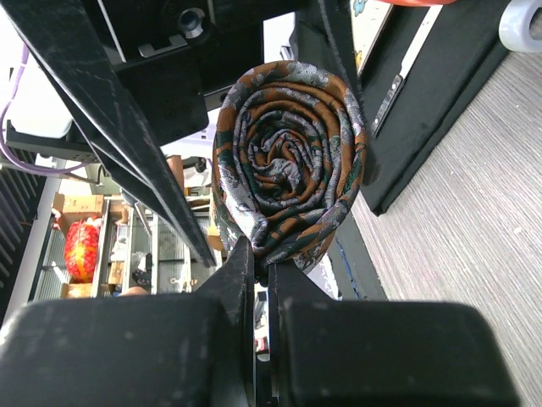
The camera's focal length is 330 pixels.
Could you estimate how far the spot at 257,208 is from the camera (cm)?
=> 12.3
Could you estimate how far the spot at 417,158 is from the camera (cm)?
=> 34.8
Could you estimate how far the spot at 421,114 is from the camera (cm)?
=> 33.8
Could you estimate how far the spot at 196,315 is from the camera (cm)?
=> 4.2
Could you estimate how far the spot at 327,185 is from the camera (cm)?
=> 12.6
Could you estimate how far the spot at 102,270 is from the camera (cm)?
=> 393.9
